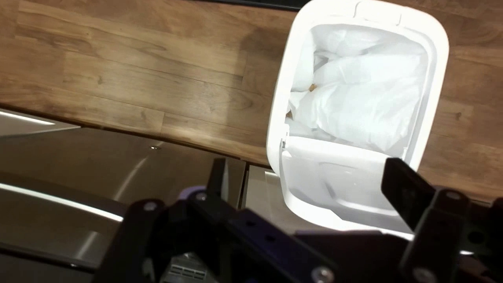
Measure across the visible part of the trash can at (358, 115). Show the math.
Actual size ≈ 32.4 cm
Edges: (273, 97), (430, 130)
Size in the image = √((430 − 273)² + (130 − 97)²) = 160 px
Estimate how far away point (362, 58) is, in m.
0.743
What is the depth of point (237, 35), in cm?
112.4
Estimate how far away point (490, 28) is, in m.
1.119
